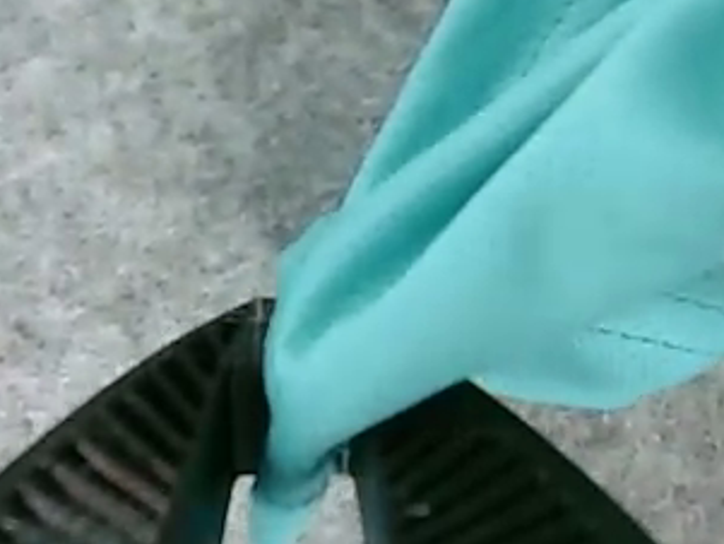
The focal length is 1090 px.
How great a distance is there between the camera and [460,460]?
10.4cm

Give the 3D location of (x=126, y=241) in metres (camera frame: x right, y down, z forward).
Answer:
(-0.028, -0.004, 0.131)

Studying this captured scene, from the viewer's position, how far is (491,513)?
0.10 m

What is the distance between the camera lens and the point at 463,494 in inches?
3.92

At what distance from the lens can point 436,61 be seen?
114 millimetres

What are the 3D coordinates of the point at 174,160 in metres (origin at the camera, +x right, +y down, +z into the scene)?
(-0.022, -0.013, 0.126)

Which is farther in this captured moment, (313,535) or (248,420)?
(313,535)

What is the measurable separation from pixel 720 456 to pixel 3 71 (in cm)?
9.9

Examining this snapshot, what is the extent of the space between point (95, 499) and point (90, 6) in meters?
0.05

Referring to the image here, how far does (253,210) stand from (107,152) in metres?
0.02

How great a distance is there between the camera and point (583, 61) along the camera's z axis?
108mm

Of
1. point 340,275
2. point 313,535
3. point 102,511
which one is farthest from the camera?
point 313,535

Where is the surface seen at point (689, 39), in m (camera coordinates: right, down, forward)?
(0.031, -0.022, 0.102)

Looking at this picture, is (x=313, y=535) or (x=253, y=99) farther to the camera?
(x=313, y=535)

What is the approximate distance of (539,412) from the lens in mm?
140

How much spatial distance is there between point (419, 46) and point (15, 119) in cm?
4.7

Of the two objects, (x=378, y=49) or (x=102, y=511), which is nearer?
(x=102, y=511)

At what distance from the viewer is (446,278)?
0.11m

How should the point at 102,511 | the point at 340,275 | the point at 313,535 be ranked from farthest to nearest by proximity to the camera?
1. the point at 313,535
2. the point at 340,275
3. the point at 102,511

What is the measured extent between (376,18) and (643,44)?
0.096ft

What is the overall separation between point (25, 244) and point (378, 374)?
48 millimetres

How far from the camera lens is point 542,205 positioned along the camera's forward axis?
107 millimetres

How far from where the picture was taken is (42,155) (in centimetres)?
12.6
